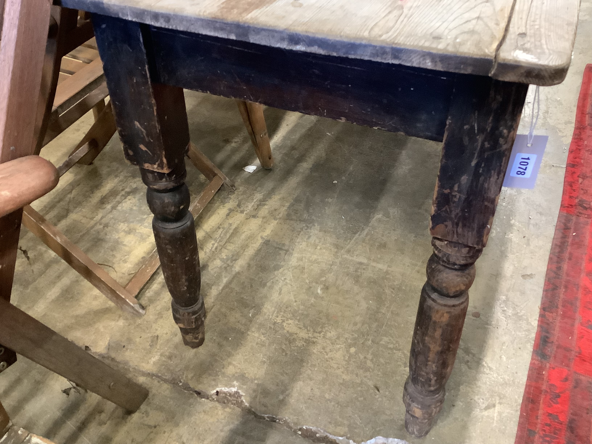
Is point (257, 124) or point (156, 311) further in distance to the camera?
point (257, 124)

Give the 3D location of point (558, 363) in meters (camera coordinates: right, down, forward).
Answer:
(0.63, 0.34, 1.10)

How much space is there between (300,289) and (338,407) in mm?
353

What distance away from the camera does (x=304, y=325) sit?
121 centimetres

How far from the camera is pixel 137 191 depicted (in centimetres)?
163

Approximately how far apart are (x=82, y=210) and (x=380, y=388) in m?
1.14

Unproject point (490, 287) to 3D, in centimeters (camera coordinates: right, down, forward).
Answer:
(54, 18, 127)

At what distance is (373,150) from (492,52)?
1.30 m

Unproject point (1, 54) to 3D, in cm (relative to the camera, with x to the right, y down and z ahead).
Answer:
(-43, -24, 66)

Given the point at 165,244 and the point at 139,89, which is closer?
the point at 139,89

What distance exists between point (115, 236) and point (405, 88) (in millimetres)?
1180

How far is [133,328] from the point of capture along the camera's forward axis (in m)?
1.23

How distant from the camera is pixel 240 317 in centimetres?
124

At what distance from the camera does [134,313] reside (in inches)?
49.5

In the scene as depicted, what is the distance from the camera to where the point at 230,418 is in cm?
104

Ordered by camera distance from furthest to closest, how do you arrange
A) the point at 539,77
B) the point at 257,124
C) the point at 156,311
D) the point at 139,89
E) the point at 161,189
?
the point at 257,124
the point at 156,311
the point at 161,189
the point at 139,89
the point at 539,77

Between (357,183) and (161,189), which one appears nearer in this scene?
(161,189)

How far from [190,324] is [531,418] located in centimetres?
80

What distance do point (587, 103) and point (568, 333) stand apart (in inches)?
47.1

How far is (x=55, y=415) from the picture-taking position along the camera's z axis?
3.47 feet

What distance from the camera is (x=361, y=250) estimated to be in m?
1.39

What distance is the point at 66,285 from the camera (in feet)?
4.40

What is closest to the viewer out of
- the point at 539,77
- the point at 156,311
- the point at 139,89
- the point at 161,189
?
the point at 539,77
